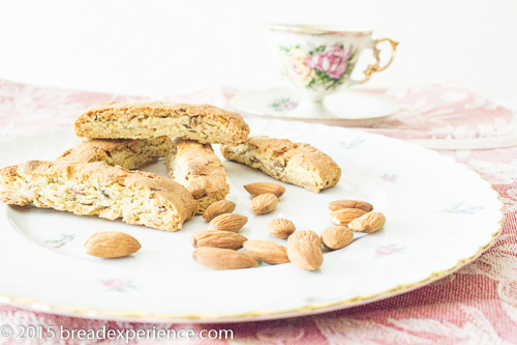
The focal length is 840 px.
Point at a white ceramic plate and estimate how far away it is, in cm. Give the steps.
Position in the image: (318, 112)
Edge pixels: (230, 102), (397, 110)
Size in pixels = √((397 - 230)² + (110 - 102)²) = 167 px
Real size ≈ 12.3 cm
Depth = focal length × real size / size in pixels = 840 × 12.3 / 167 = 61.9 cm
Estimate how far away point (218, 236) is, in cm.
39.2
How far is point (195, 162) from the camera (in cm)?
46.0
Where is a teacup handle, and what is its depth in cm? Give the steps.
Position in the image: (377, 59)
Edge pixels: (362, 83), (391, 39)
Size in pixels = √((391 - 362)² + (83 - 39)²) = 53 px
Real size ≈ 3.8 cm
Depth = focal length × real size / size in pixels = 840 × 3.8 / 53 = 60.2 cm
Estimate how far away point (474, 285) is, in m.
0.377
